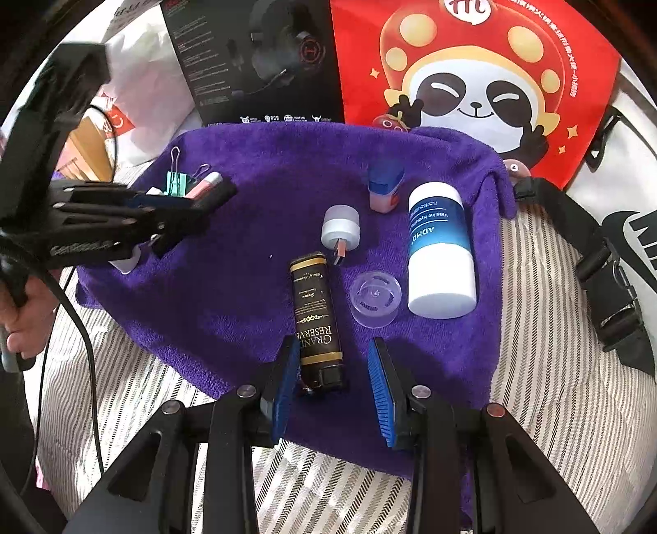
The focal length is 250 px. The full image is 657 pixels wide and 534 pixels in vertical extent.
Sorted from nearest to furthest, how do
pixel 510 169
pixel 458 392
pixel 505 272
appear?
pixel 458 392 → pixel 505 272 → pixel 510 169

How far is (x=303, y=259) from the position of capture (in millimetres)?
146

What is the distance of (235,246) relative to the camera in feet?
0.564

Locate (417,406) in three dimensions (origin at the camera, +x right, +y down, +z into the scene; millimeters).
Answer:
(26, 40, 70)

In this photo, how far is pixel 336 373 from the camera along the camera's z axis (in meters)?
0.115

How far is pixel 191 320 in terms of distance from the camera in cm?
14.8

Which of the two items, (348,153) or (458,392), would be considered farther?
(348,153)

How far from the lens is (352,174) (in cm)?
19.1

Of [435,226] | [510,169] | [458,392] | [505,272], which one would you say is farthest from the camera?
[510,169]

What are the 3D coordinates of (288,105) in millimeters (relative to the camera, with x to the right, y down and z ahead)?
(-48, -184, 220)

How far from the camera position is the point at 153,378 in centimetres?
13.4

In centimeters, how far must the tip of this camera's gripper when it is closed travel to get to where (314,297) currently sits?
3.0

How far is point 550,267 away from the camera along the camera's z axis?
143 millimetres

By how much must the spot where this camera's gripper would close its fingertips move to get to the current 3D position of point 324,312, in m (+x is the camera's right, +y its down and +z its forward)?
(-0.006, -0.019, 0.001)

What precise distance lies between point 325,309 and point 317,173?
0.403ft

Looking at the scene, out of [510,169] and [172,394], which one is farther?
[510,169]

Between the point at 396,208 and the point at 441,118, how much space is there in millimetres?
88

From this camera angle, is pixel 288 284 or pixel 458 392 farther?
pixel 288 284

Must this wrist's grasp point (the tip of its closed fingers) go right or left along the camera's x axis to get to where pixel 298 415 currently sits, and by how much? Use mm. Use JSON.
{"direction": "left", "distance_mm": 18}

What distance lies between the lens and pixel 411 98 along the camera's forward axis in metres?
0.155

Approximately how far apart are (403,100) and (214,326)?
216mm

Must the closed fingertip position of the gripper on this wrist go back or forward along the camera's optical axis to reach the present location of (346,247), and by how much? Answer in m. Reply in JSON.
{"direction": "forward", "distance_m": 0.020}

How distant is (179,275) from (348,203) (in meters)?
0.139

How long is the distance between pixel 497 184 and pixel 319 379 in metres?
0.170

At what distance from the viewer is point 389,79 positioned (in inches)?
5.89

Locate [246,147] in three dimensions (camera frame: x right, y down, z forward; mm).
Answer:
(-87, -131, 216)

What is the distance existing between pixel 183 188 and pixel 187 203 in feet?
0.209
